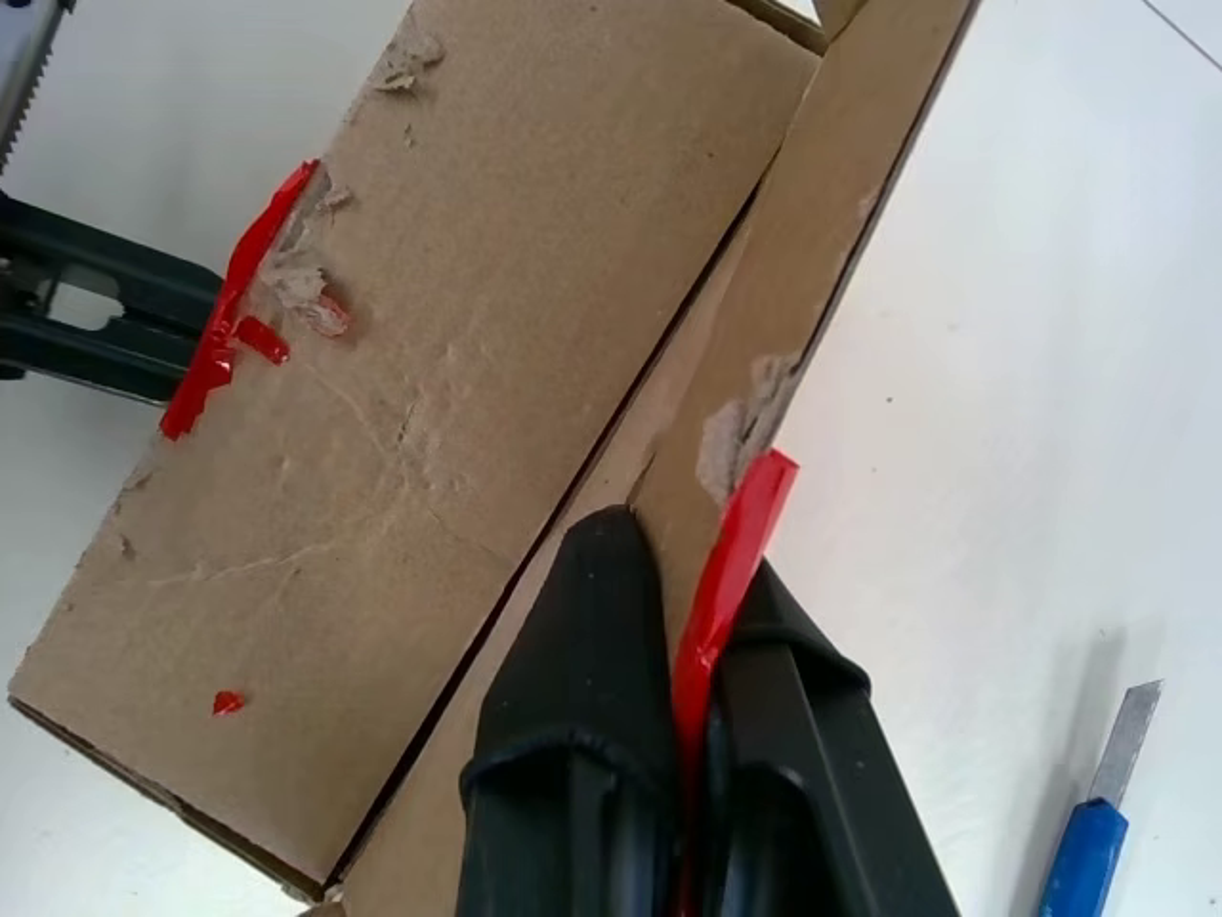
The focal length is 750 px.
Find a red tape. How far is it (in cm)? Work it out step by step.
Pixel: (753, 511)
Endpoints: (679, 761), (768, 452)
Size in pixels = √((768 - 679)² + (761 - 452)²) = 322 px
True size ≈ 2.6 cm
Depth = focal length × true size / size in pixels = 750 × 2.6 / 322 = 6.1 cm
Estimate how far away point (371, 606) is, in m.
0.11
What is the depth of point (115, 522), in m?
0.11
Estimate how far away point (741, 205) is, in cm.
12.1
